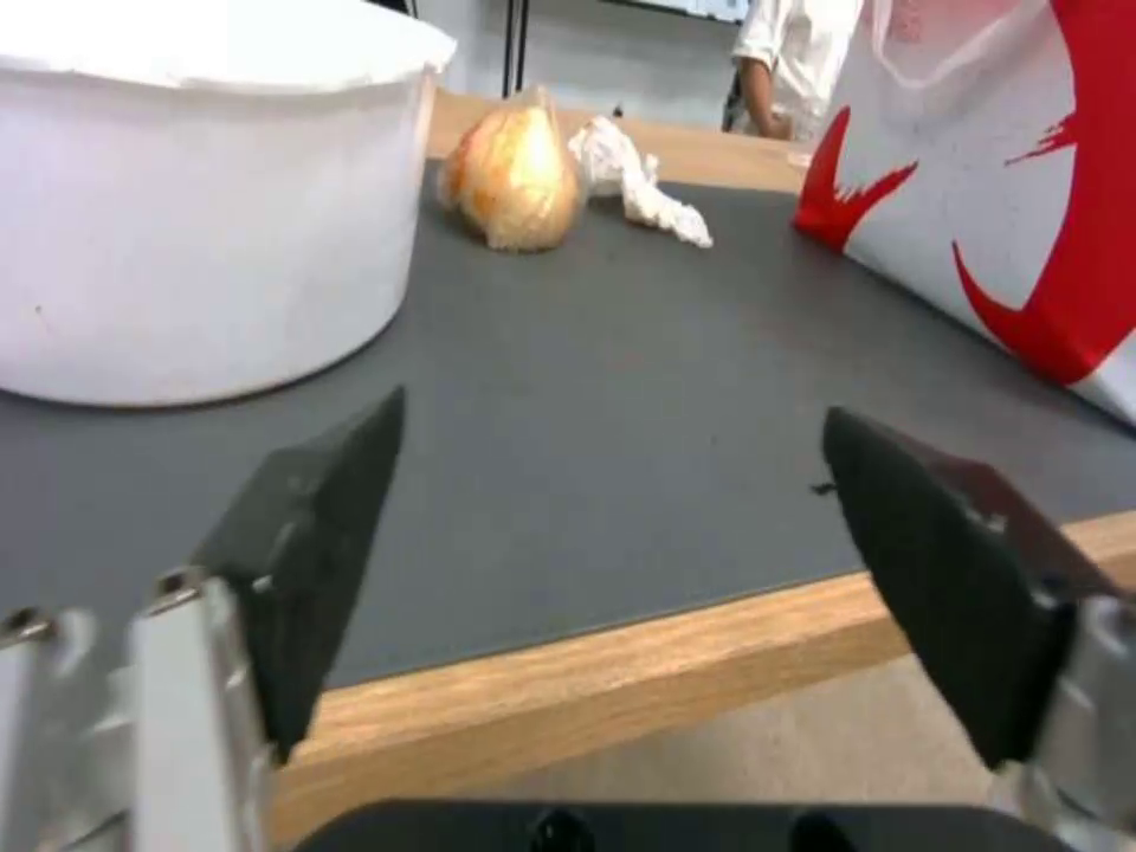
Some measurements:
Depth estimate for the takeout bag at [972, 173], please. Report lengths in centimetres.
35.0 cm or so.

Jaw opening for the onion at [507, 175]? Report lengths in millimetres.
Roughly 74 mm.

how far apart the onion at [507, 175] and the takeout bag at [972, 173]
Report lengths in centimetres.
~28.4 cm

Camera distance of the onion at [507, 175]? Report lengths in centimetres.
Approximately 33.7 cm.

